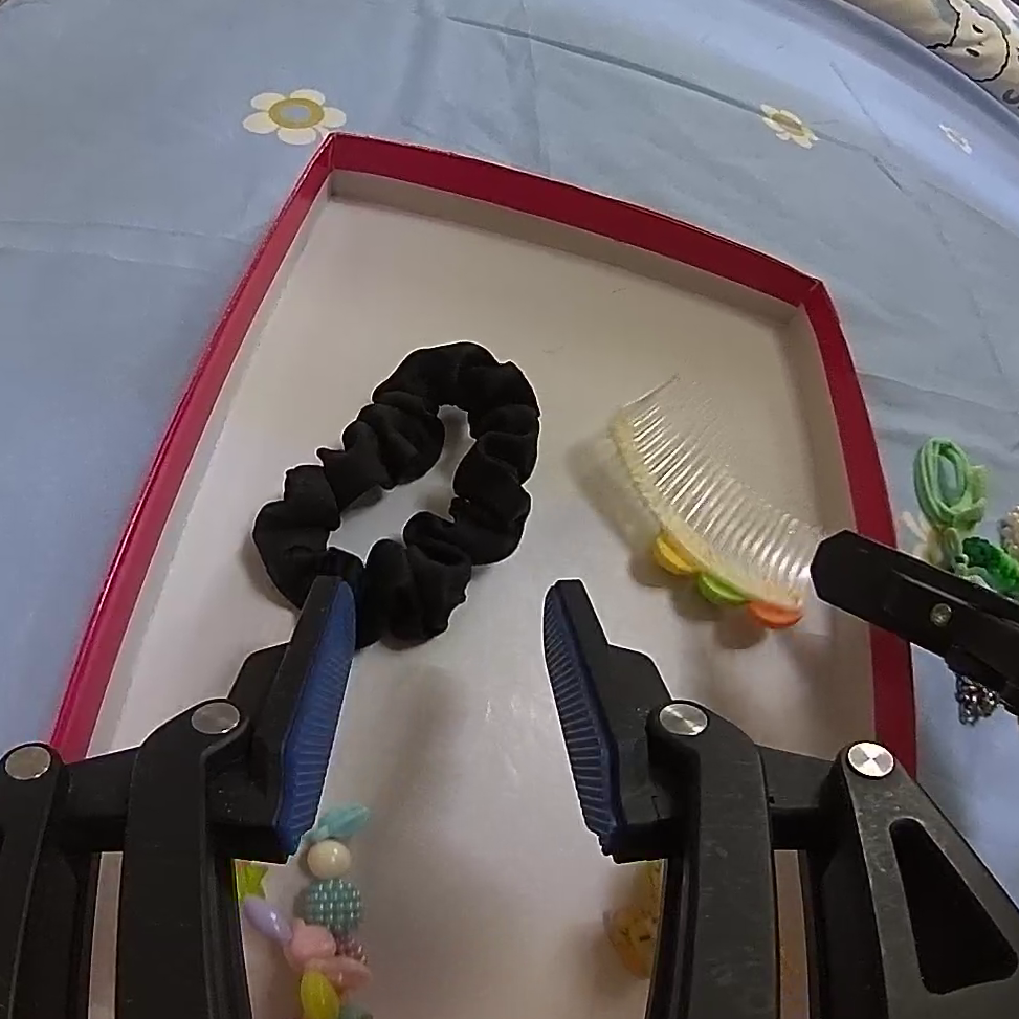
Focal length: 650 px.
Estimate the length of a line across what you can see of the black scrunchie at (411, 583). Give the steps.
True size ≈ 5.1 cm
Opposite edges: (343, 431), (492, 562)
Size in the image = √((492 - 343)² + (562 - 431)²) = 198 px
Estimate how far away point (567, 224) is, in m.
0.239
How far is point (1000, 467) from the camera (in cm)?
23.8
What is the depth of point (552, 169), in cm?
27.1
